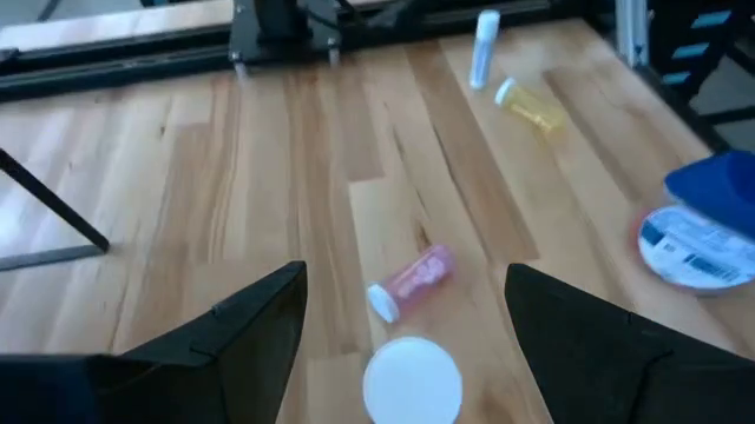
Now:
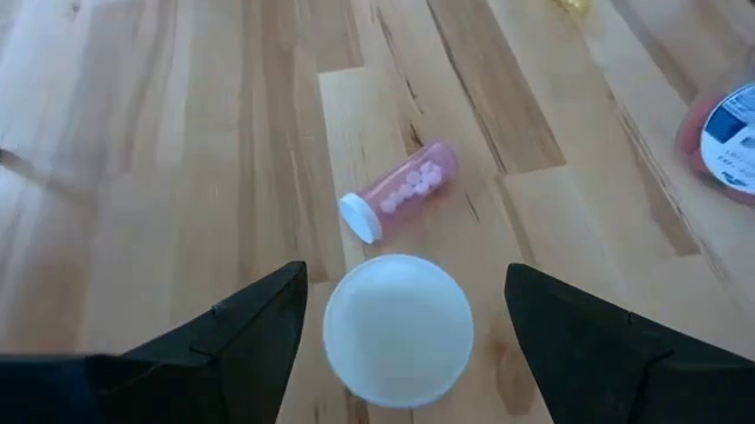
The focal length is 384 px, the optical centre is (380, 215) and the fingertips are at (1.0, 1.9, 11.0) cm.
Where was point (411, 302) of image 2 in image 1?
[422, 374]
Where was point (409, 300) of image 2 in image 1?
[421, 373]
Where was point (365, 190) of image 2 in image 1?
[386, 281]
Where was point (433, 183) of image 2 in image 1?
[438, 274]
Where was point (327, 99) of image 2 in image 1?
[355, 205]
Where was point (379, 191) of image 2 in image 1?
[397, 281]
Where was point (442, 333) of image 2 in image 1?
[441, 397]
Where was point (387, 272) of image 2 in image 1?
[404, 351]
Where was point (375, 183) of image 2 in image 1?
[394, 275]
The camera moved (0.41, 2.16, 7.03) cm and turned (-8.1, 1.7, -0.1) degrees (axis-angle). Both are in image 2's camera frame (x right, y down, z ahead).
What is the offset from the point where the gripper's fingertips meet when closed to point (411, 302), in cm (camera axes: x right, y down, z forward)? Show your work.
Same point in image 1: (422, 374)
Lens distortion: small, but there's too little parallax to triangulate reliably
Depth by eye ≈ 11.9 cm
Right of the camera = (x - centre x) × depth / focal length = (411 - 380) × 11.9 / 384 = 1.0 cm
Down from the camera = (y - centre y) × depth / focal length = (302 - 215) × 11.9 / 384 = 2.7 cm
Offset = (right, down, depth) - fingertips = (1.0, 2.7, 11.9) - (1.0, 1.9, 11.0) = (0.0, 0.8, 0.9) cm
Is that point where the fingertips would close? maybe
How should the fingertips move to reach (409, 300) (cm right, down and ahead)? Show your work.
Same point in image 1: (421, 373)
Lens distortion: small, but there's too little parallax to triangulate reliably
Depth by eye ≈ 11.9 cm
Right of the camera = (x - centre x) × depth / focal length = (409 - 380) × 11.9 / 384 = 0.9 cm
Down from the camera = (y - centre y) × depth / focal length = (300 - 215) × 11.9 / 384 = 2.6 cm
Offset = (right, down, depth) - fingertips = (0.9, 2.6, 11.9) - (1.0, 1.9, 11.0) = (-0.1, 0.7, 0.9) cm
Is that point where the fingertips would close? maybe
